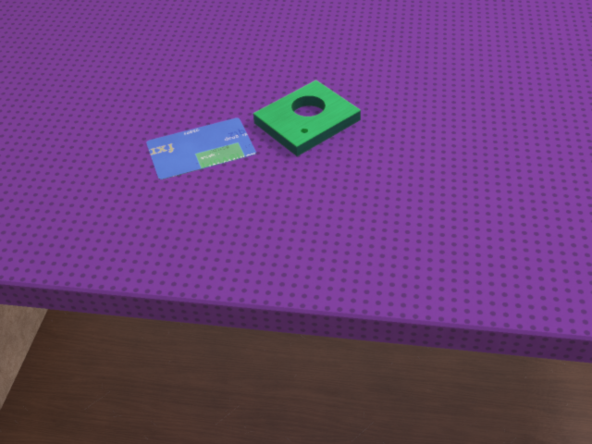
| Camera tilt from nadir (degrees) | 44° |
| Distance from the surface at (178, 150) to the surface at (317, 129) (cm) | 12.2 centimeters |
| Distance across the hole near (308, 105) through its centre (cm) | 3.1 centimeters |
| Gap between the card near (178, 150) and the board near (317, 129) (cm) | 1.0 centimeters |
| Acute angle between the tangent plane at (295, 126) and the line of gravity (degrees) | 89° |
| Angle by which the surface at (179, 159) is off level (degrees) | 0° |
